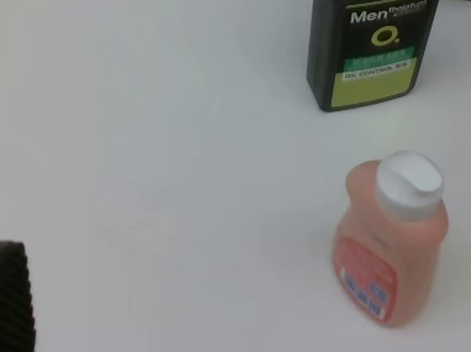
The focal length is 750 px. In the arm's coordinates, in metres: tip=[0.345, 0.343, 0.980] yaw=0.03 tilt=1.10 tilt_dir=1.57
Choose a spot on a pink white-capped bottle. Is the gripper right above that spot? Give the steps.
Pink white-capped bottle: pixel (391, 247)
Going straight down, the gripper lands: below the picture
Offset right in the picture ≈ 0.082 m
Offset up in the picture ≈ 0.124 m
Picture right, in the arm's axes = (cos(yaw), sin(yaw)) = (cos(0.03), sin(0.03)) = (1.000, 0.030)
Picture up, in the arm's axes = (-sin(yaw), cos(yaw)) = (-0.030, 1.000)
Move = offset right · picture right + offset up · picture up = 0.082 · (1.000, 0.030) + 0.124 · (-0.030, 1.000) = (0.078, 0.126) m
New position = tip + move = (0.345, 0.343) + (0.078, 0.126) = (0.423, 0.469) m
Distance to move = √(0.078² + 0.126²) = 0.148 m
Lined up (within 0.02 m)? 0.148 ≥ 0.02, so no
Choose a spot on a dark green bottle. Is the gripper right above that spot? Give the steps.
Dark green bottle: pixel (372, 31)
Going straight down, the gripper lands: below the picture
Offset right in the picture ≈ 0.087 m
Offset up in the picture ≈ 0.271 m
Picture right, in the arm's axes = (cos(yaw), sin(yaw)) = (cos(0.03), sin(0.03)) = (1.000, 0.030)
Picture up, in the arm's axes = (-sin(yaw), cos(yaw)) = (-0.030, 1.000)
Move = offset right · picture right + offset up · picture up = 0.087 · (1.000, 0.030) + 0.271 · (-0.030, 1.000) = (0.079, 0.274) m
New position = tip + move = (0.345, 0.343) + (0.079, 0.274) = (0.424, 0.617) m
Distance to move = √(0.079² + 0.274²) = 0.285 m
Lined up (within 0.02 m)? 0.285 ≥ 0.02, so no
